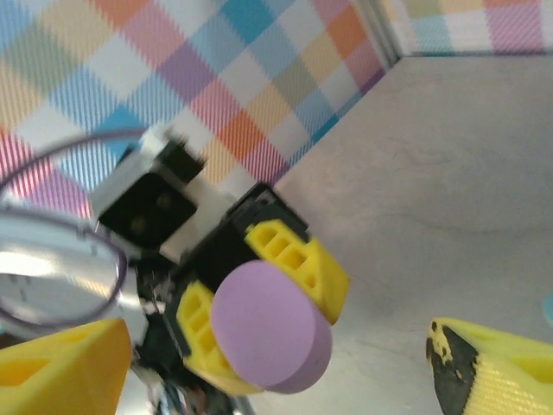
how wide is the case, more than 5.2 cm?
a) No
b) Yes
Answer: a
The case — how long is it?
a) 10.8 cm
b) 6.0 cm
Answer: b
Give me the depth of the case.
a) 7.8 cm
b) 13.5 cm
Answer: b
